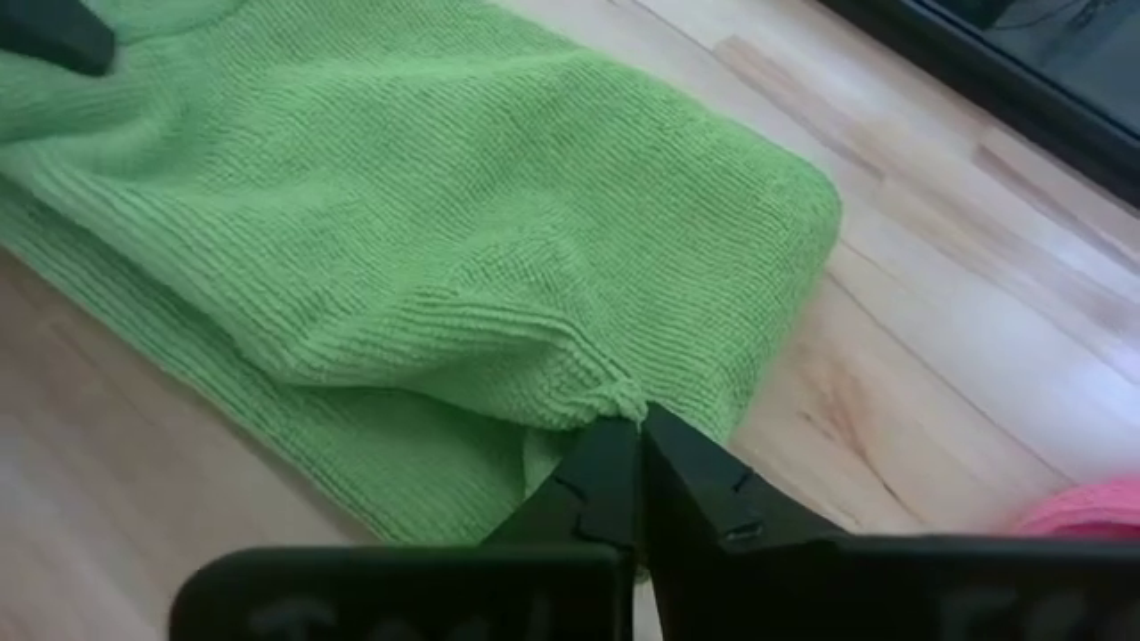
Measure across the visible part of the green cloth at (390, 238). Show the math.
Real span: about 15.6 cm
Opposite edges: (92, 78), (732, 423)
Span in the image = sqrt((732 - 92)^2 + (423 - 78)^2) = 727 px
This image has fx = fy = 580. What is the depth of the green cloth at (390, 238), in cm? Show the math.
Depth = focal length * real span / span in the image = 580 * 15.6 / 727 = 12.4 cm
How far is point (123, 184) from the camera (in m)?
0.121
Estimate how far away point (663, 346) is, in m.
0.125
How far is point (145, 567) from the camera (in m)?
0.111
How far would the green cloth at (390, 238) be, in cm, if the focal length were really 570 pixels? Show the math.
Depth = focal length * real span / span in the image = 570 * 15.6 / 727 = 12.2 cm
